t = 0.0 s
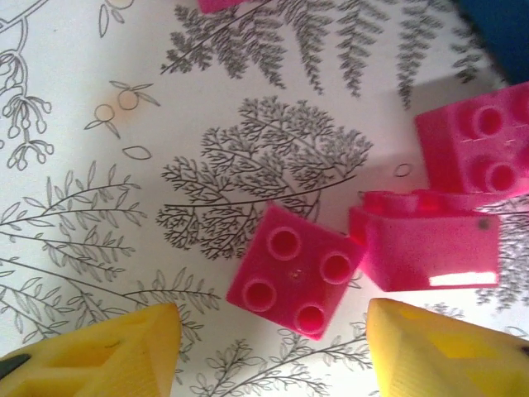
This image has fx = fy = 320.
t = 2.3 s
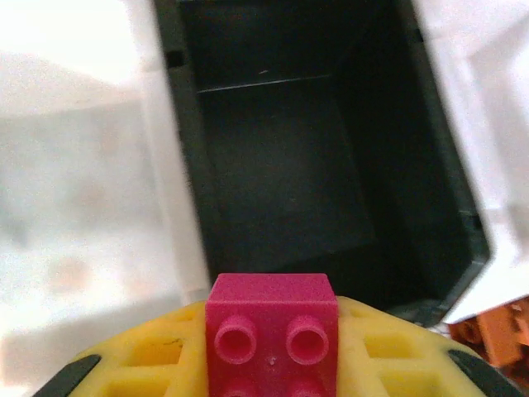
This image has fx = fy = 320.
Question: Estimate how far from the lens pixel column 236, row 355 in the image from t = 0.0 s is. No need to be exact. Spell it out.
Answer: Five inches.

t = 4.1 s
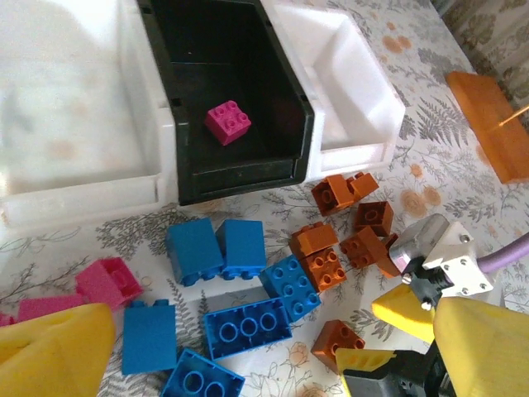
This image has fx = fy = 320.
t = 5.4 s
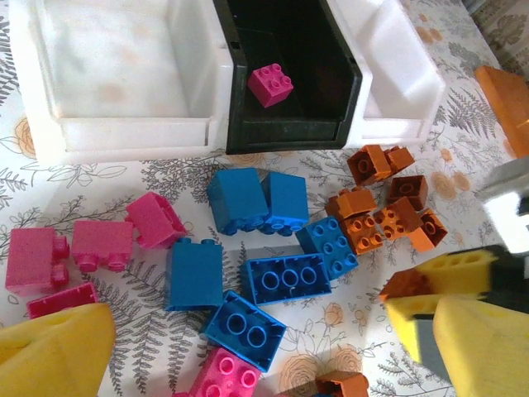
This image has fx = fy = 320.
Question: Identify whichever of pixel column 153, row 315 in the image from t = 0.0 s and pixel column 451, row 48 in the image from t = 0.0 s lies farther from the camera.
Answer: Pixel column 451, row 48 in the image from t = 0.0 s.

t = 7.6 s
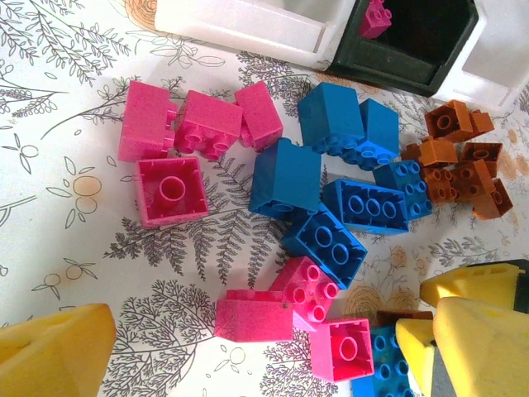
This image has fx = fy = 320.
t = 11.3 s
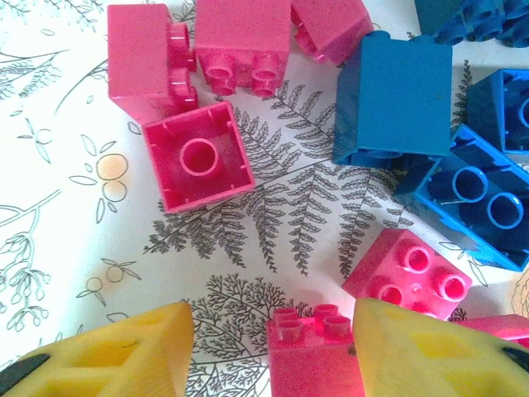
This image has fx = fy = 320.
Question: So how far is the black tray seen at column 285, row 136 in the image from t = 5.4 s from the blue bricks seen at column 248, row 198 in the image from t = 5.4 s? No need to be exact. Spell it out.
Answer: Three inches.

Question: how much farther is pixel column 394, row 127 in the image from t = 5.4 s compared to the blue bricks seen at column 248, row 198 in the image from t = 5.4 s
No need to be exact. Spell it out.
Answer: Four inches.

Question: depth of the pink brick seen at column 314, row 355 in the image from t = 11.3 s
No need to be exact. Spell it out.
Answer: Four inches.

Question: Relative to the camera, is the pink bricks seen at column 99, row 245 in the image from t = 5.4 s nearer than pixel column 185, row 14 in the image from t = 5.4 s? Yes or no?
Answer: Yes.

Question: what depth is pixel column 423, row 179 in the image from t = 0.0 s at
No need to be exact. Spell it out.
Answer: Four inches.

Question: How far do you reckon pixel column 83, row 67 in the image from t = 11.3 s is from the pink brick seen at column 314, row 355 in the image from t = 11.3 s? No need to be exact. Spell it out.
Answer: Six inches.

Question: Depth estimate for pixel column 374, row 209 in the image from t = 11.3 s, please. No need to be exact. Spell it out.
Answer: Five inches.

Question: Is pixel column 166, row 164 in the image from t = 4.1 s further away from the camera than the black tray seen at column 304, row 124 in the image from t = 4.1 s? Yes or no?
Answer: No.

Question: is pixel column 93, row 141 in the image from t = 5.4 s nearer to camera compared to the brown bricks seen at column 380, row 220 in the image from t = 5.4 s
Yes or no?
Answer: Yes.

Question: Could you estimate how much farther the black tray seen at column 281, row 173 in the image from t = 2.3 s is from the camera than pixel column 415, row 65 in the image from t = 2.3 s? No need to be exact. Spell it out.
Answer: Two inches.

